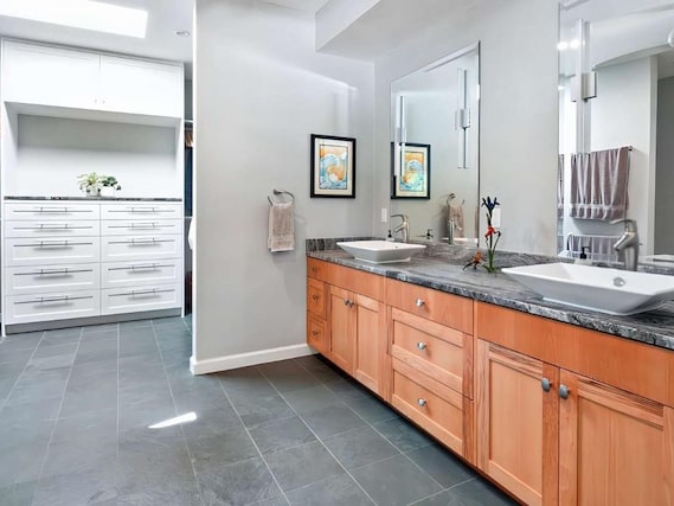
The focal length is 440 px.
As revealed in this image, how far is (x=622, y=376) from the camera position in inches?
45.9

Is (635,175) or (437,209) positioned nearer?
(635,175)

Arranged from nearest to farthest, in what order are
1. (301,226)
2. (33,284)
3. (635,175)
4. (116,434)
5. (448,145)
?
(635,175)
(116,434)
(448,145)
(301,226)
(33,284)

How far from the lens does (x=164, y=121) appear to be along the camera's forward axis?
4586mm

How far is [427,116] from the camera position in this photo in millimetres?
2919

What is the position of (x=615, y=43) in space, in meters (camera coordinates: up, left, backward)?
(0.89, -1.18, -1.81)

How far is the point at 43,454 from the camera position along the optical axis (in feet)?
6.68

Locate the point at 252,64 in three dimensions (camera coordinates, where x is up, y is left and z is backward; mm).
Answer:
(1317, 585, -3075)

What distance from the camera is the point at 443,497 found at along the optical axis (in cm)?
169

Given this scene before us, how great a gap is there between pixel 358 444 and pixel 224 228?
171 centimetres

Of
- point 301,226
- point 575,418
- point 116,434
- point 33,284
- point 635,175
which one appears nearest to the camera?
point 575,418

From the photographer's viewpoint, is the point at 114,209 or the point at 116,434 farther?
the point at 114,209

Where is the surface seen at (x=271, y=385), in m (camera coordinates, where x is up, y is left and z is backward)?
(-0.85, 0.42, -2.82)

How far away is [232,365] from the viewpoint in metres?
3.13

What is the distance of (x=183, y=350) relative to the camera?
3.57 metres

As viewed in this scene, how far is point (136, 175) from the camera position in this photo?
4819 mm

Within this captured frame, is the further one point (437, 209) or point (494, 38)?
point (437, 209)

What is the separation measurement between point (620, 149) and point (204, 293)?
254cm

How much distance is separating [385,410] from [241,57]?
249 cm

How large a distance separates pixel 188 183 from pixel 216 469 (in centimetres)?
370

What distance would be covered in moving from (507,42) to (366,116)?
4.53 ft

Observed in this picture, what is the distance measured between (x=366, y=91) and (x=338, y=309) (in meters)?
1.79

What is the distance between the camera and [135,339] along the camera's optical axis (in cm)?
386
